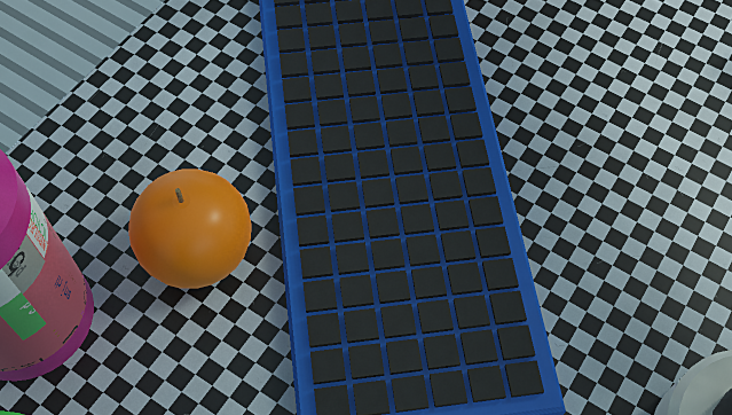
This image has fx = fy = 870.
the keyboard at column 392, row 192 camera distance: 478 millimeters.
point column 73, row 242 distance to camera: 480 millimeters.
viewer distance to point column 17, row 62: 1502 millimeters.
